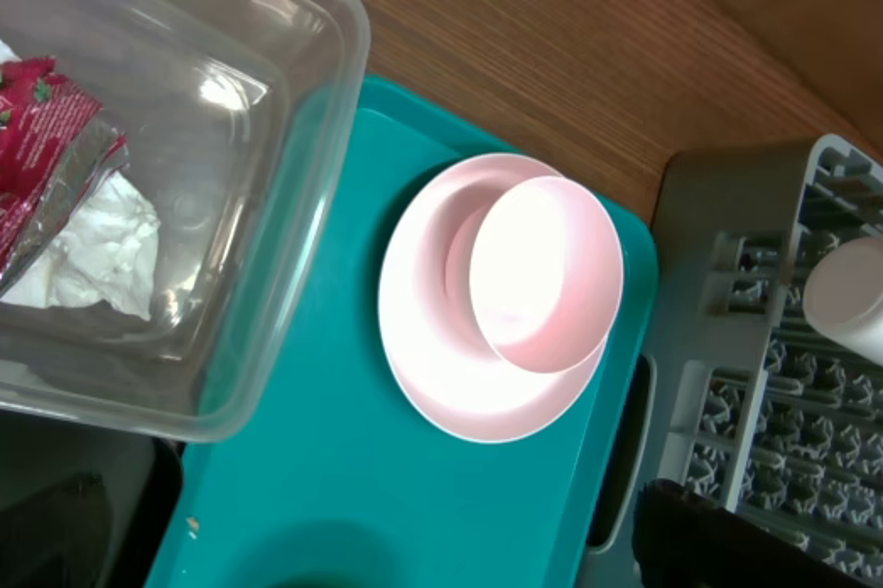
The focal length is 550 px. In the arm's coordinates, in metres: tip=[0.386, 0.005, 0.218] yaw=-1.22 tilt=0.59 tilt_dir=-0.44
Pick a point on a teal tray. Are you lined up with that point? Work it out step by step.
Teal tray: at (345, 500)
Going straight down, the gripper lands at: (230, 375)
Error right in the picture: about 0.086 m
Error up in the picture: about -0.102 m
Picture right, in the arm's axes = (cos(yaw), sin(yaw)) = (cos(-1.22), sin(-1.22)) = (0.344, -0.939)
Picture up, in the arm's axes = (-sin(yaw), cos(yaw)) = (0.939, 0.344)
Move = error right * picture right + error up * picture up = 0.086 * (0.344, -0.939) + (-0.102) * (0.939, 0.344) = (-0.066, -0.116) m
Goal = tip + move = (0.386, 0.005) + (-0.066, -0.116) = (0.320, -0.111) m
Length of the move = sqrt((-0.066)^2 + (-0.116)^2) = 0.133 m
Lined up (within 0.02 m)? 0.133 >= 0.02, so no
